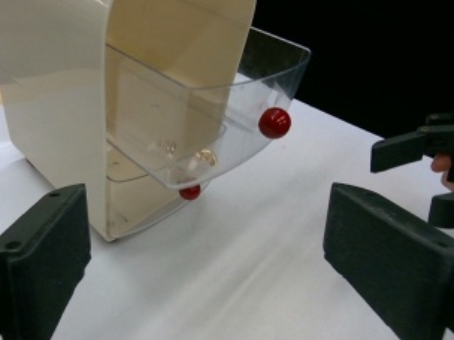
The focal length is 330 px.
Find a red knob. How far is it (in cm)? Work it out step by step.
Position in the image: (275, 123)
Opposite edges: (263, 134), (285, 112)
Apparent size = √((285 − 263)² + (134 − 112)²) = 31 px
Real size ≈ 1.7 cm
Distance = focal length × real size ÷ apparent size = 330 × 1.7 ÷ 31 = 18.1 cm
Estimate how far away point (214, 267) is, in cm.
27.3
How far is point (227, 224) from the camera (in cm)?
31.3
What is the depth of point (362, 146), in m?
0.468
